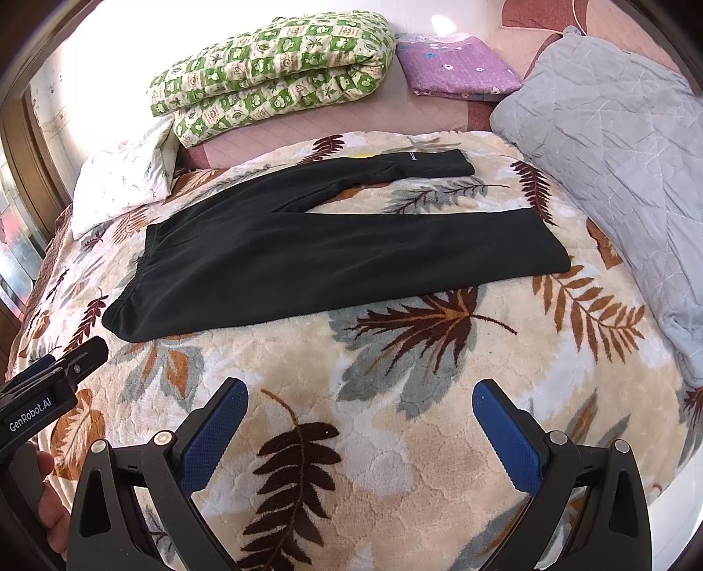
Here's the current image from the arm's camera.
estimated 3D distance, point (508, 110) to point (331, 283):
531 mm
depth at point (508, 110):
392 mm
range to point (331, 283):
243 mm
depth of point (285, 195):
355 mm
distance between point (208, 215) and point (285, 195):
126 mm
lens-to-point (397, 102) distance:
467 mm
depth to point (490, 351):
184 mm
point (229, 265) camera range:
260 mm
